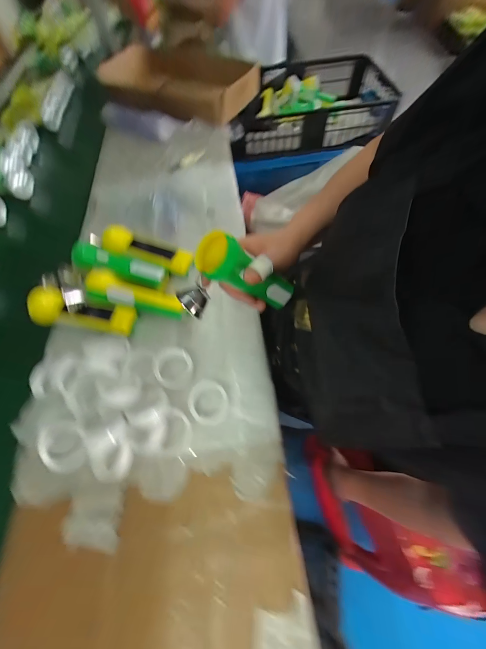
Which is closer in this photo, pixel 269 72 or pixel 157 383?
pixel 157 383

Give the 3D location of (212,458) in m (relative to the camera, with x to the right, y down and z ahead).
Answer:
(-0.039, 0.169, 0.311)

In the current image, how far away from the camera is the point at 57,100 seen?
740 mm

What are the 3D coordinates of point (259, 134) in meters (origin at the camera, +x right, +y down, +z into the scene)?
(0.057, -0.650, 0.845)

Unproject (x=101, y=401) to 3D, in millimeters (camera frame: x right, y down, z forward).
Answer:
(-175, 96, 305)

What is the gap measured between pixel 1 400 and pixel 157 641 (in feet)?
1.985

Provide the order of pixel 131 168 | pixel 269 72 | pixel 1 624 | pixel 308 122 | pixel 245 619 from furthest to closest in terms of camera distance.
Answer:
pixel 269 72 → pixel 308 122 → pixel 131 168 → pixel 1 624 → pixel 245 619

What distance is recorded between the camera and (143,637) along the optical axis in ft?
0.830

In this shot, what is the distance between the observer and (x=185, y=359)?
36.1 centimetres

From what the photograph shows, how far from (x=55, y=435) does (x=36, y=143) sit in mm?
799

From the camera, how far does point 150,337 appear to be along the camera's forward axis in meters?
0.385

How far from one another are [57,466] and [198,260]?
1.015ft

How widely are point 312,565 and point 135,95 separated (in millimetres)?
1440

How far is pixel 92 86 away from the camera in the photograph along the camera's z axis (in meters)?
1.052

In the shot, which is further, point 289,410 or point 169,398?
point 289,410

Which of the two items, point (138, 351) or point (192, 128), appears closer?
point (138, 351)

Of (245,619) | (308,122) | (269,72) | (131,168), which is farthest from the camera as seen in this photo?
(269,72)

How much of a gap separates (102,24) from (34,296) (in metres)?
0.918

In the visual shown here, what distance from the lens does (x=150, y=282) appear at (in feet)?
1.348

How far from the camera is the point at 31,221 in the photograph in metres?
0.607

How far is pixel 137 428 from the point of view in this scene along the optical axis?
1.009 feet

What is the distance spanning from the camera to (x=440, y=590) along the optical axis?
0.406m

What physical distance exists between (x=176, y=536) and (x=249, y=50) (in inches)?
77.08
